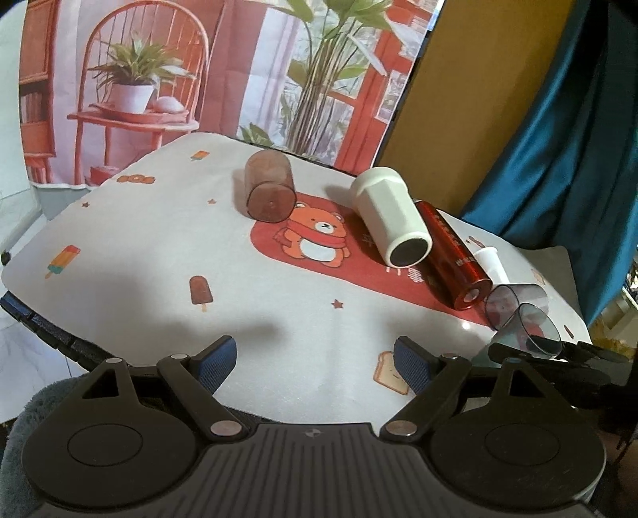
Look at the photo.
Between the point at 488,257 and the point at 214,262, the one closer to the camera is the point at 214,262.
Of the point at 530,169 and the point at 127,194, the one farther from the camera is the point at 530,169.
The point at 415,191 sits 73.0 centimeters from the camera.
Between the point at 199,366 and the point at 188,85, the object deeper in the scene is the point at 188,85.
